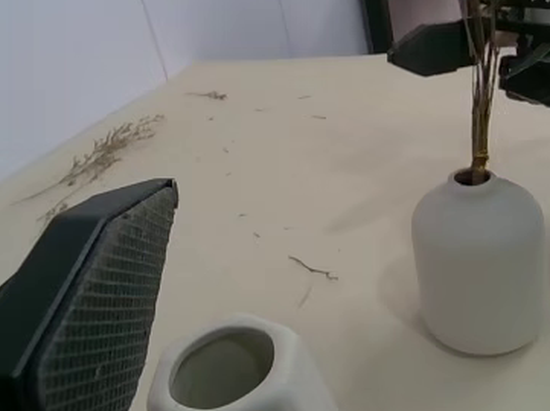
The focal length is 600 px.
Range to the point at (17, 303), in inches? 2.7 in.
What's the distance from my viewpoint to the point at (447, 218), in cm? 29.8 cm.
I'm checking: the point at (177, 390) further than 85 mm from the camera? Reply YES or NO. YES.
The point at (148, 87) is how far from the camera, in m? 0.932 m.
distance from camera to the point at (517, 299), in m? 0.303 m.
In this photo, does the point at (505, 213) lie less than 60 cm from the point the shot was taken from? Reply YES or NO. YES.
